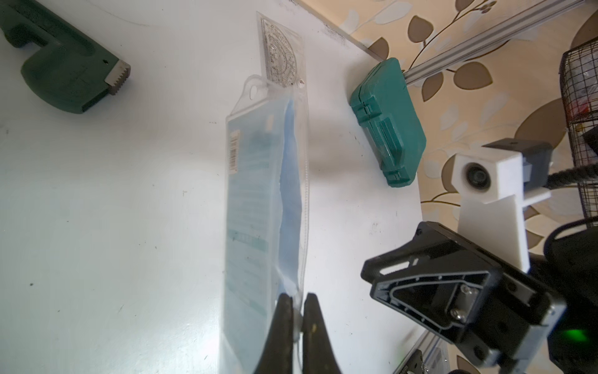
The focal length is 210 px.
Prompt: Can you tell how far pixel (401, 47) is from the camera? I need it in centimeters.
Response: 58.6 cm

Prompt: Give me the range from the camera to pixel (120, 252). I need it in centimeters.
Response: 18.8 cm

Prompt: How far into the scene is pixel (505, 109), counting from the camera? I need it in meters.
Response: 0.559 m

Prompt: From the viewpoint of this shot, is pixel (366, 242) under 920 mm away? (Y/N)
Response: Y

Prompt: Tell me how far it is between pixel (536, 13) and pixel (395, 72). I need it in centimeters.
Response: 36.3 cm

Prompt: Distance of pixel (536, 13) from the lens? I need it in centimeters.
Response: 49.3 cm

